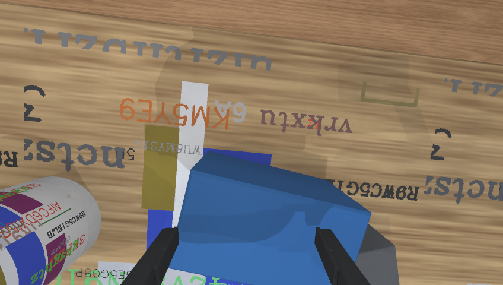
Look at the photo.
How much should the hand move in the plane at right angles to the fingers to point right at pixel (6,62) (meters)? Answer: Shift it 0.170 metres to the left and 0.081 metres up.
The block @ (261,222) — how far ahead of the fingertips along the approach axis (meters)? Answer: About 0.011 metres, forward only.
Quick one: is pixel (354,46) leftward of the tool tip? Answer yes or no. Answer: no
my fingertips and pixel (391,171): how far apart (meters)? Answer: I estimate 0.143 metres.
